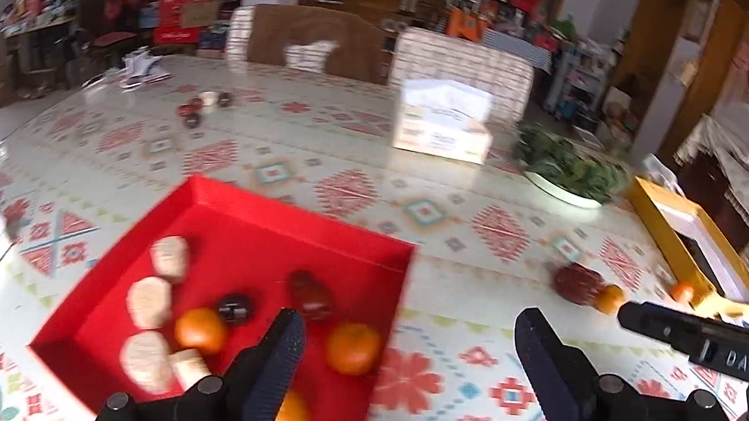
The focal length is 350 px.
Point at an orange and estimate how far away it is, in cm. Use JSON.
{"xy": [353, 346], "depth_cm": 21.0}
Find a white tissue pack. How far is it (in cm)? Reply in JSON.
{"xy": [442, 117], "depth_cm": 48.9}
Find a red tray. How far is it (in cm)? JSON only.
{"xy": [245, 240], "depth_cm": 29.5}
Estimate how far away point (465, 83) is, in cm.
95.3
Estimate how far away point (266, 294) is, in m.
0.26
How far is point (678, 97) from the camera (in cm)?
218.6
